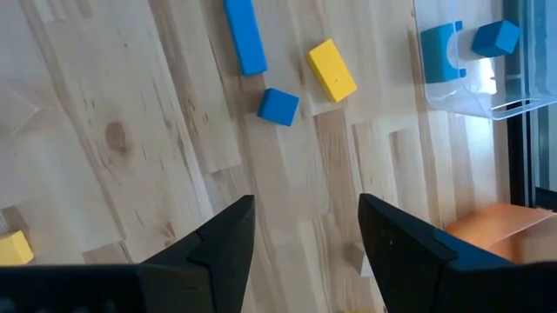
The scene depth at the blue bar seen at (245, 35) is 268 mm.
The yellow block seen at (332, 70) and the spot at (302, 222) sit about 173 mm from each other.
Seen from the camera, the yellow block seen at (332, 70) lies at a depth of 296 mm.
Looking through the camera, the blue cube seen at (278, 106) is about 276 mm away.
